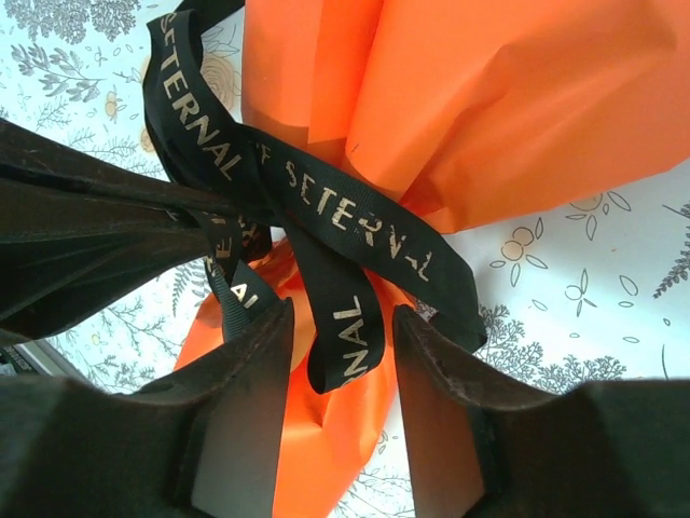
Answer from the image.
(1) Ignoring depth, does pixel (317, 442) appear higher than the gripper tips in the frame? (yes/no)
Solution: No.
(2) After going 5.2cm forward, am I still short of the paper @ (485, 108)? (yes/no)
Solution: No.
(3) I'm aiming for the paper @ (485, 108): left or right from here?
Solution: Right.
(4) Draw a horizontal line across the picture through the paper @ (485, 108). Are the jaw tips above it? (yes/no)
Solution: No.
